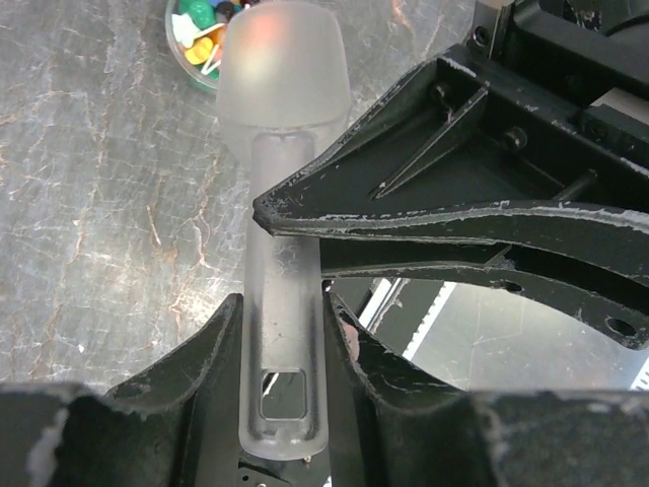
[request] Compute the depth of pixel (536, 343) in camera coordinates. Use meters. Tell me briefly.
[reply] Pixel (536, 343) sits 0.537 m from the camera.
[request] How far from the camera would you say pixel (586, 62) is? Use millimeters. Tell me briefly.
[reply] Pixel (586, 62) sits 125 mm from the camera.
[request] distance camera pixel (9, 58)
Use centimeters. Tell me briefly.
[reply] From the lens, pixel (9, 58) is about 29.4 cm away.
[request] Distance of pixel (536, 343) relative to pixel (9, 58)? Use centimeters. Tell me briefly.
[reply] A string stretched from pixel (9, 58) to pixel (536, 343) would measure 58.9 cm.
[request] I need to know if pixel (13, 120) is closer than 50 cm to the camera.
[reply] Yes.
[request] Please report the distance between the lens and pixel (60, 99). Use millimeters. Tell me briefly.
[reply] Seen from the camera, pixel (60, 99) lies at a depth of 311 mm.
